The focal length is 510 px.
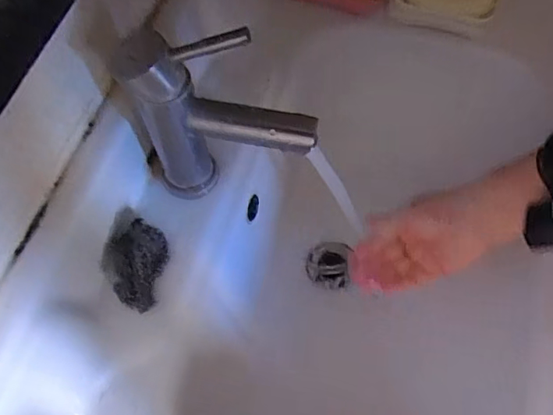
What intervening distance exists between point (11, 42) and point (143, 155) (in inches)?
11.81

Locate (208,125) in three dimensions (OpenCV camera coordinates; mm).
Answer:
(-53, -64, 401)

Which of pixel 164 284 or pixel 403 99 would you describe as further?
pixel 403 99

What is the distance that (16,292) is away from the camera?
387 millimetres

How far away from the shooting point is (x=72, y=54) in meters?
0.399

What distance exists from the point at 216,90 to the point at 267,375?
32.5 centimetres

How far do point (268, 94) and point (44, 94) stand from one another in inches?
11.21

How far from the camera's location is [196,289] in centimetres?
49.0

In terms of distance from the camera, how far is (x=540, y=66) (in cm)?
55.9

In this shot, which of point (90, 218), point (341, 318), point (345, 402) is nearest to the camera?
point (90, 218)

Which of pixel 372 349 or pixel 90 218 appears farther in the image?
pixel 372 349

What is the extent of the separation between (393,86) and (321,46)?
95 mm

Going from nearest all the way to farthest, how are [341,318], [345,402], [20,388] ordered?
[20,388]
[345,402]
[341,318]

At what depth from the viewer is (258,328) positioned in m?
0.553

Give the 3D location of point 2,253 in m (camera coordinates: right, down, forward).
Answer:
(-0.202, 0.034, 0.377)

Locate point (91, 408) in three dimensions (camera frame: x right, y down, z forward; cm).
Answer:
(-15.0, 16.3, 41.6)

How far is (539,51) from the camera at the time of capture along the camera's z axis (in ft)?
1.834

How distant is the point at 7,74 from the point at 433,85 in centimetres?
48.9

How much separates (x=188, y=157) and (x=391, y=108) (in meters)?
0.257

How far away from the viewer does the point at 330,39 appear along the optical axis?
590mm

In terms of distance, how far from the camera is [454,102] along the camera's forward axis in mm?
578

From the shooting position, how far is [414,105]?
1.922ft
